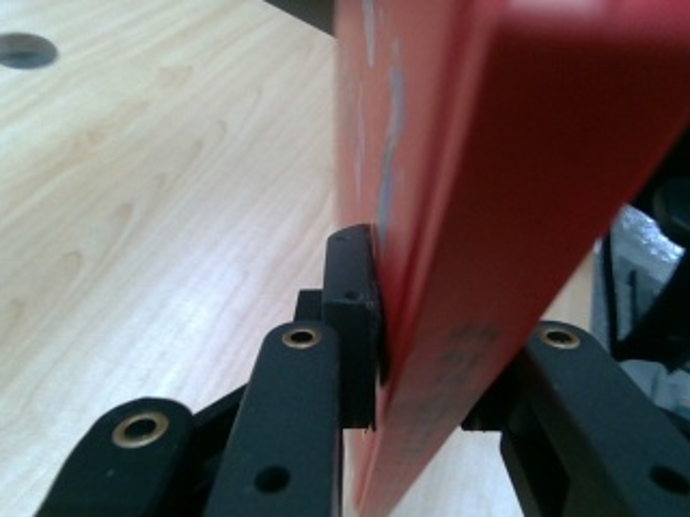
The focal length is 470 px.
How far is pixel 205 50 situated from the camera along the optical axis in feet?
1.481

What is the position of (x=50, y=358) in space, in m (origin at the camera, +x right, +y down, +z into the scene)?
(-0.157, 0.054, 0.252)

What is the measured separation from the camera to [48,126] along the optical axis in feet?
1.128

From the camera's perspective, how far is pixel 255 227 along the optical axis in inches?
13.54

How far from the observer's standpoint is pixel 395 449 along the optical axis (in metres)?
0.098

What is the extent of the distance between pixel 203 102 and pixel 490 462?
1.173 ft

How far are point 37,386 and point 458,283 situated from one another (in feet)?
0.859

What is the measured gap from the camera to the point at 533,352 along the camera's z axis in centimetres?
7.3

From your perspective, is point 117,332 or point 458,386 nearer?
point 458,386

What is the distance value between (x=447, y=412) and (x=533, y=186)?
53 millimetres

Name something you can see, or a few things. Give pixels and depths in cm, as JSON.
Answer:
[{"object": "red cover", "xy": [544, 162], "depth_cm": 4.2}]

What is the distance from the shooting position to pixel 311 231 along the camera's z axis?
0.356 meters

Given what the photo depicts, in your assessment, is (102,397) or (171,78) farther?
(171,78)

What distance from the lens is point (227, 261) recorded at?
32.0cm

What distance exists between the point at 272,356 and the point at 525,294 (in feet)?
0.124

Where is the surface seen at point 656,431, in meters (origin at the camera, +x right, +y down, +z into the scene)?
(0.038, 0.021, 0.056)

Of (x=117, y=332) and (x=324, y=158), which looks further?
(x=324, y=158)

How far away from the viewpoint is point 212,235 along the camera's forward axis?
1.075 feet
